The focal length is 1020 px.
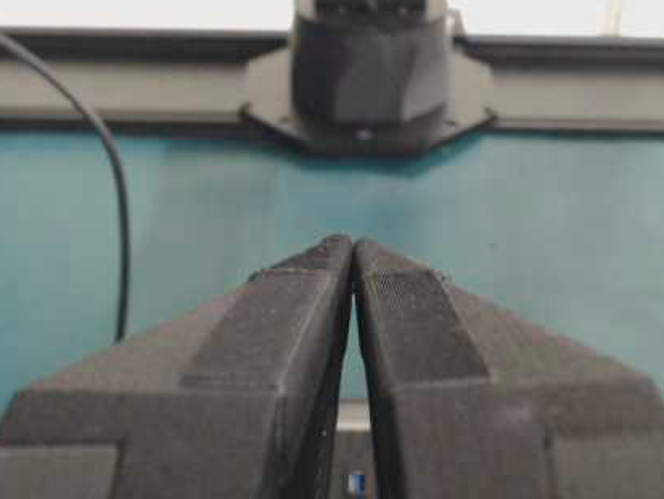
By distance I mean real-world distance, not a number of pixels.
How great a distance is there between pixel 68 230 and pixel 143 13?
417mm

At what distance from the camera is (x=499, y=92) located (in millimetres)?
832

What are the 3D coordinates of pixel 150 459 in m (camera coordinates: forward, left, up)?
(0.062, 0.011, -0.012)

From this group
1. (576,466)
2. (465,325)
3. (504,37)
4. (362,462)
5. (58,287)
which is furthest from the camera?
(504,37)

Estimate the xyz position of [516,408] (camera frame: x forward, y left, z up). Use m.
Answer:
(0.065, -0.012, -0.010)

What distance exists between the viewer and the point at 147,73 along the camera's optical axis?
2.810ft

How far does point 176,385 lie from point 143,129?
71.8 cm

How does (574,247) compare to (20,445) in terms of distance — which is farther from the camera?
(574,247)

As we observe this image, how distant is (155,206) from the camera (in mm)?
682

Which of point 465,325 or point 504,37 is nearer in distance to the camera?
point 465,325

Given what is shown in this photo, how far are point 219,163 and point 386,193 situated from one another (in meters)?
0.125

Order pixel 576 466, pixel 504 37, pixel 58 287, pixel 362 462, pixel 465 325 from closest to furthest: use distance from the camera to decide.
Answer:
pixel 576 466
pixel 465 325
pixel 362 462
pixel 58 287
pixel 504 37

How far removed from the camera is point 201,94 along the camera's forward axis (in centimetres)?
82.4

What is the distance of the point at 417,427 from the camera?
6.4 cm

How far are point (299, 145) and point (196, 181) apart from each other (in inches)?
3.12

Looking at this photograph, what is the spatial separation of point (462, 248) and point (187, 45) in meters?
0.364

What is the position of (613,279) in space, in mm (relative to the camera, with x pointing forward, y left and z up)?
(621, -173, -18)

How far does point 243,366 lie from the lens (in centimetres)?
7.4

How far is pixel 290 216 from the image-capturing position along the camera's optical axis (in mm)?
672

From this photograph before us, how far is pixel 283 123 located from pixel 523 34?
0.278 m

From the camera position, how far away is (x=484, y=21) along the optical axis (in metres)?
1.034

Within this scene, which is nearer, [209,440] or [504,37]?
[209,440]

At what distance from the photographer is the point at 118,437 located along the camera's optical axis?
63 millimetres
